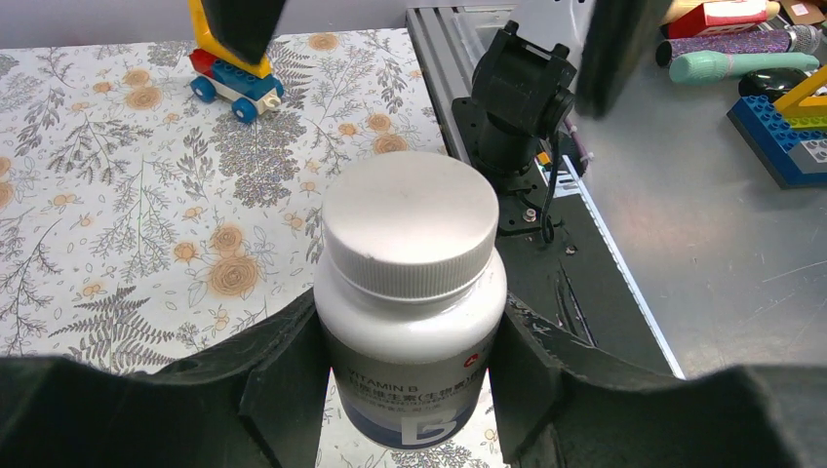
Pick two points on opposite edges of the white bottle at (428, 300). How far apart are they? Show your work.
Physical span ~ 4.6 cm
Endpoints: (315, 300), (505, 300)
Apparent span = 505 - 315 = 190 px
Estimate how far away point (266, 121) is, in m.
0.492
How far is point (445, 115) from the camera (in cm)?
51.7
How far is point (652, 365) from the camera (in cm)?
36.4
